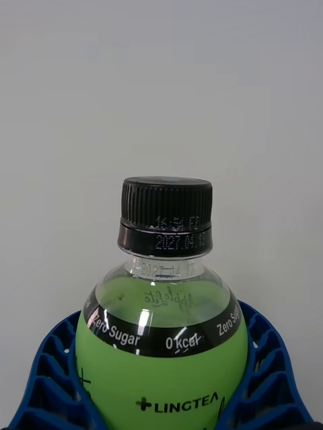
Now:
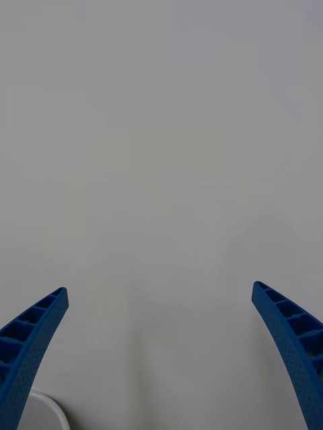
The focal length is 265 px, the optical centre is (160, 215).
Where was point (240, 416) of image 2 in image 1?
out of view
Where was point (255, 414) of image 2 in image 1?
out of view
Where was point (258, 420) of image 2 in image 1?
out of view
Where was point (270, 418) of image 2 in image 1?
out of view
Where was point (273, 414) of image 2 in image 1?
out of view
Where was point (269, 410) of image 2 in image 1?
out of view
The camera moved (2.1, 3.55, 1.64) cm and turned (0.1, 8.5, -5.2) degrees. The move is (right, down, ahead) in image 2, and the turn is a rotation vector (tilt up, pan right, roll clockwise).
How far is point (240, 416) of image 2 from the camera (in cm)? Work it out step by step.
Match in image 1: out of view, so can't triangulate
Depth by eye ≈ 22.3 cm
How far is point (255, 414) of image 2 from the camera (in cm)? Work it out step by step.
Match in image 1: out of view, so can't triangulate
Depth by eye ≈ 22.1 cm
